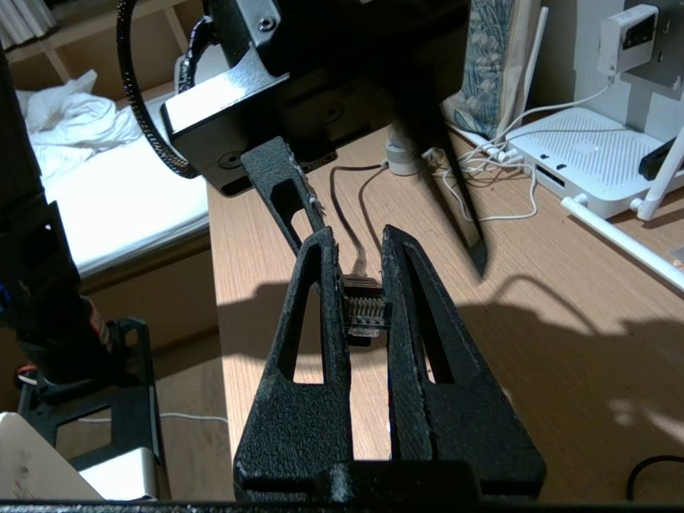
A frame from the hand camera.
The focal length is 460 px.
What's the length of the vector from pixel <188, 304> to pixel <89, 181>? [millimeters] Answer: 751 mm
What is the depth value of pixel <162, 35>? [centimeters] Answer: 223.7 cm
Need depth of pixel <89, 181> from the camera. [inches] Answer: 74.9 in
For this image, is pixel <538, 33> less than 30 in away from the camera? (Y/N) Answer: Y
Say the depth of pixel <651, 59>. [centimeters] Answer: 52.3 cm
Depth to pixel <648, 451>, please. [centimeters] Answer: 33.5 cm
